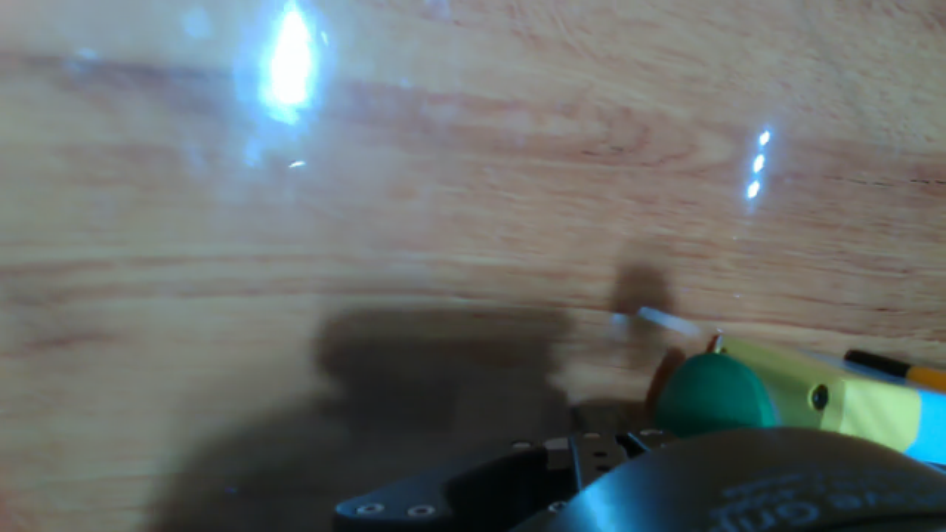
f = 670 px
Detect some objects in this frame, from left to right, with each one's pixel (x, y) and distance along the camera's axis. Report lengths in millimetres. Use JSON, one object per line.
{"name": "green round object", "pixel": [711, 392], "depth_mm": 246}
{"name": "black and orange pen", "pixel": [920, 374], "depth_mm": 265}

